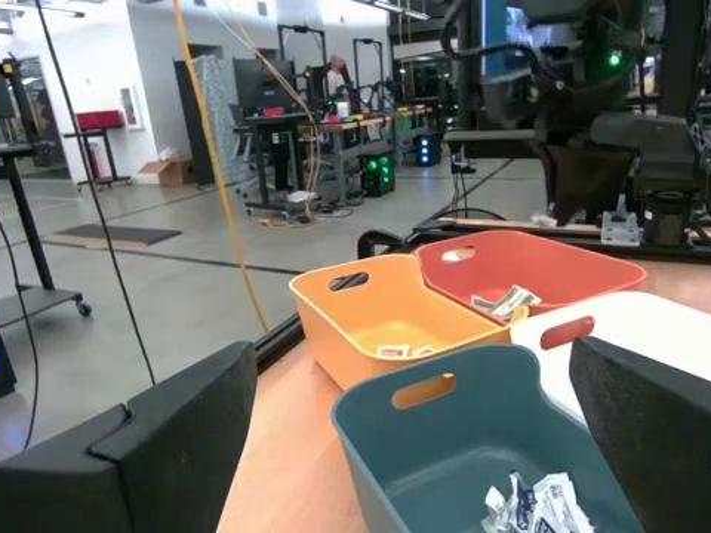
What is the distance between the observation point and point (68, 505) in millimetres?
51

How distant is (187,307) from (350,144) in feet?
7.941

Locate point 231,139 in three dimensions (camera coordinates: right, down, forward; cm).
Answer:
(-105.7, -108.2, 413.2)

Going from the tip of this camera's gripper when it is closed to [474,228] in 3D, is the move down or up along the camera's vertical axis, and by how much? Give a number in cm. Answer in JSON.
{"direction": "up", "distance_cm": 8.5}

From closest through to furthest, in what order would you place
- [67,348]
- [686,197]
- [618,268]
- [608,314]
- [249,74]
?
[608,314], [618,268], [686,197], [67,348], [249,74]

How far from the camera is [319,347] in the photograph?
45.0 cm

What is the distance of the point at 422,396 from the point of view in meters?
0.328

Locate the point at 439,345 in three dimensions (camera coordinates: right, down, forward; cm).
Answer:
(8.5, 8.1, 48.6)

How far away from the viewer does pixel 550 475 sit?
29.5 cm

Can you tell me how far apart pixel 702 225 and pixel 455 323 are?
1.569 feet

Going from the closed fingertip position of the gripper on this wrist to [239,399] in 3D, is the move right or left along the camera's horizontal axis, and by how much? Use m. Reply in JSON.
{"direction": "left", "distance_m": 0.035}

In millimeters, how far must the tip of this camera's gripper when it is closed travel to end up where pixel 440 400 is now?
227

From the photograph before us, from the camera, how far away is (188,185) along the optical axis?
16.532 ft

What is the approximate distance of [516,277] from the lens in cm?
58.8

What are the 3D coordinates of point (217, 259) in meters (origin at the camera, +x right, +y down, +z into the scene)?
(-0.831, -0.039, 2.902)

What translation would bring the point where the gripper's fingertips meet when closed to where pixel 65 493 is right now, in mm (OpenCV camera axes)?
(-43, 4, -58)

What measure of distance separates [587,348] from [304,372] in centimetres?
40.6

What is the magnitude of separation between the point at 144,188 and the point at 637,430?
5.241 meters

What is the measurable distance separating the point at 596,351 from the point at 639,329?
0.979ft

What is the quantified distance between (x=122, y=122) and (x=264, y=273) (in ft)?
10.835

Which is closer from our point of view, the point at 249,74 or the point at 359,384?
the point at 359,384

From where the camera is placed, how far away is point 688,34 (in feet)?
1.783

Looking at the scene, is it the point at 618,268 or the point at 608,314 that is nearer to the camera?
the point at 608,314

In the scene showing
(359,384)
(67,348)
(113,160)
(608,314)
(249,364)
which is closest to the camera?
(249,364)

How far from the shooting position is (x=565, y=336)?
0.382 meters

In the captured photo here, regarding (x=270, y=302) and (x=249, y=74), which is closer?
(x=270, y=302)

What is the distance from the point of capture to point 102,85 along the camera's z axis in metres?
4.798
